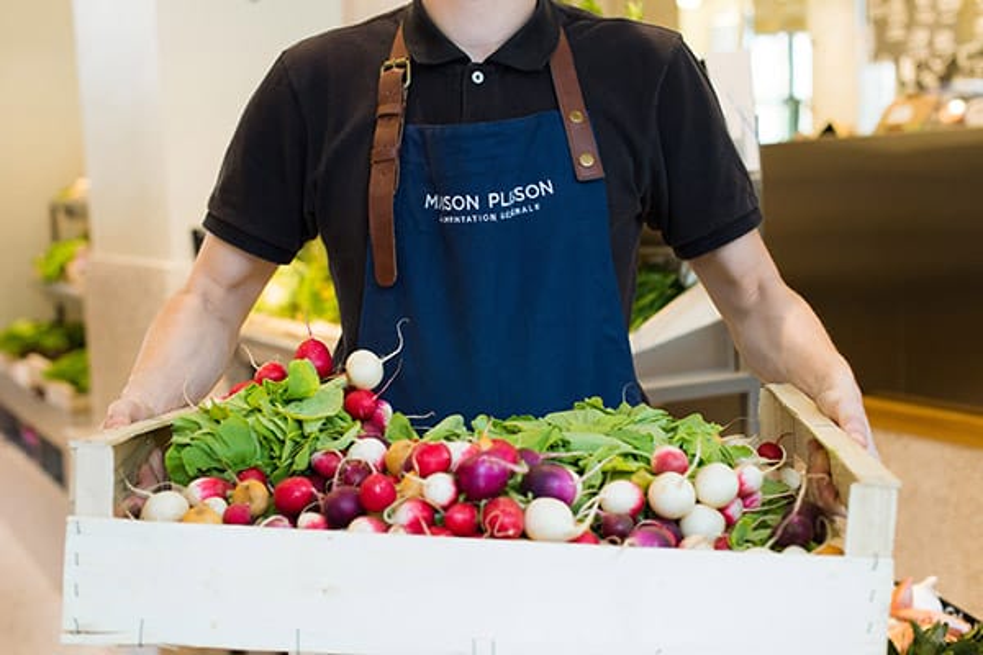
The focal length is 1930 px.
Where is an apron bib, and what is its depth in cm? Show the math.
Location: (498, 275)
Edges: (479, 125), (515, 413)
Apparent size = sqrt((515 - 479)^2 + (413 - 125)^2) = 290 px
True size ≈ 25.0 cm
Distance from the camera = focal length * true size / apparent size = 1930 * 25.0 / 290 = 166.4 cm
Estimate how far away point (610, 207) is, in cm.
168.0
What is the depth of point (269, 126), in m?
1.725
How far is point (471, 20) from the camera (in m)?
1.693
